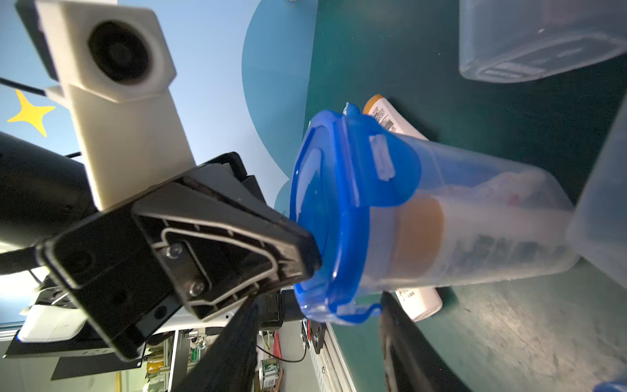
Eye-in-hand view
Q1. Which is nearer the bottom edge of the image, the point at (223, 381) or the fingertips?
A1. the point at (223, 381)

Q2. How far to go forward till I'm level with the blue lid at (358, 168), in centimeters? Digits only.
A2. 1.4

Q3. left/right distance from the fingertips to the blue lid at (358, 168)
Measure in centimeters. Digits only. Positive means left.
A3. -1.6

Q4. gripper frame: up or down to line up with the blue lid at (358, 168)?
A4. up

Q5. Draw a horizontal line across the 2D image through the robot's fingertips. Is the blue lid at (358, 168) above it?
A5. yes

